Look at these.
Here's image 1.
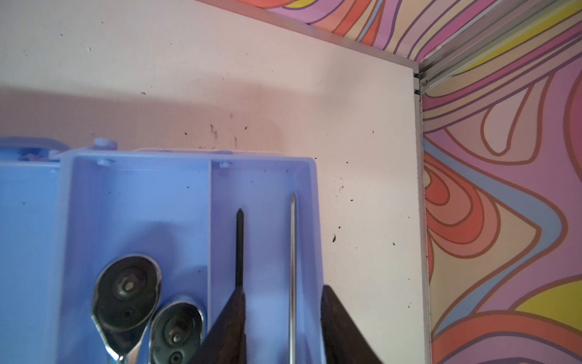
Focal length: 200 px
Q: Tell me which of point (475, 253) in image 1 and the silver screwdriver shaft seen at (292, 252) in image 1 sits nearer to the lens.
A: the silver screwdriver shaft seen at (292, 252) in image 1
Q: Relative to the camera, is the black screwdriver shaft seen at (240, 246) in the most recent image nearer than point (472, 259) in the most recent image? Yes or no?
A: yes
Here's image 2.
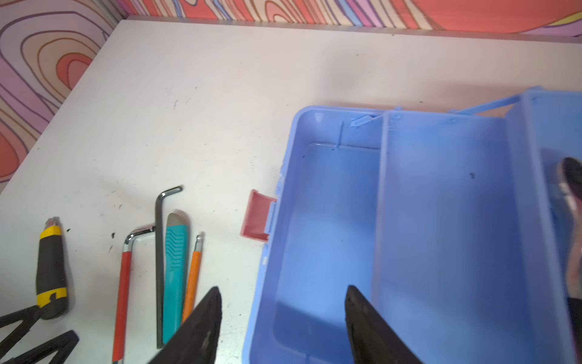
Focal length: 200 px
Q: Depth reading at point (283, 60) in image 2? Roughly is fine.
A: approximately 38 centimeters
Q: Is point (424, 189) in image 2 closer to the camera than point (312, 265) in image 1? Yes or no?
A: no
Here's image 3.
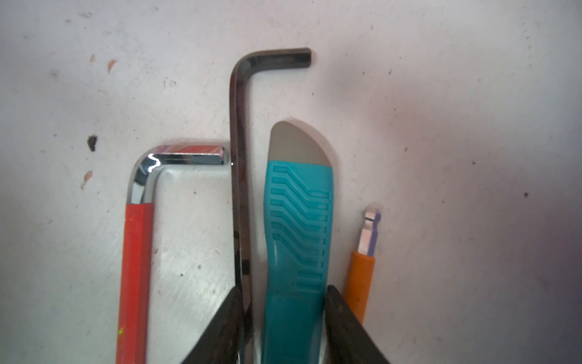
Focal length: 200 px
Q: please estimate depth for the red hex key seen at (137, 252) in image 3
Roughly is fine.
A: approximately 10 centimeters
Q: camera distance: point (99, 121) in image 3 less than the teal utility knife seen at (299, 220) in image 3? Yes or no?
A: no
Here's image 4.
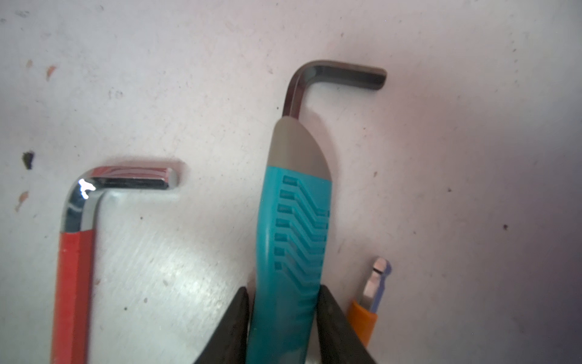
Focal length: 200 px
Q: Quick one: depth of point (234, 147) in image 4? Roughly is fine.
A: approximately 10 centimeters
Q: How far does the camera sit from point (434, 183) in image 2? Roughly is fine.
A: approximately 19 centimeters
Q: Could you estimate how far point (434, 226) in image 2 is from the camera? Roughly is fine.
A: approximately 18 centimeters
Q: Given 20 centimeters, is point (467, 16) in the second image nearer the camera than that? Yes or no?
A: no
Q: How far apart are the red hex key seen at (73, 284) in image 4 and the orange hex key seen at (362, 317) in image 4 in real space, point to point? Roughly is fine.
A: approximately 13 centimeters
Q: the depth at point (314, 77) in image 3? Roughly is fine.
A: approximately 12 centimeters
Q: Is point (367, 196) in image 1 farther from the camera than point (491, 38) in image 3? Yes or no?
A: yes
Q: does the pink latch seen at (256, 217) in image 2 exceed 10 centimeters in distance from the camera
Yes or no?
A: yes
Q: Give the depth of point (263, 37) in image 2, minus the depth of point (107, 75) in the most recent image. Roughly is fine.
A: 31 centimeters
